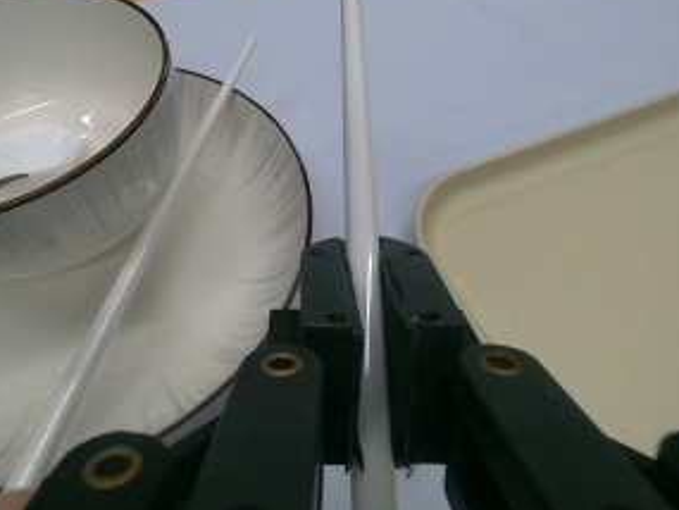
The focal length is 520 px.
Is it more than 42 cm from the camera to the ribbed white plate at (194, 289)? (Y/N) N
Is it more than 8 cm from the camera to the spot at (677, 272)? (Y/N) Y
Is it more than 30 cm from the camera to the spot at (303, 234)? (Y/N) N
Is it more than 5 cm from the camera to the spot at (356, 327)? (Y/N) Y
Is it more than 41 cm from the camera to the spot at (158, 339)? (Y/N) N
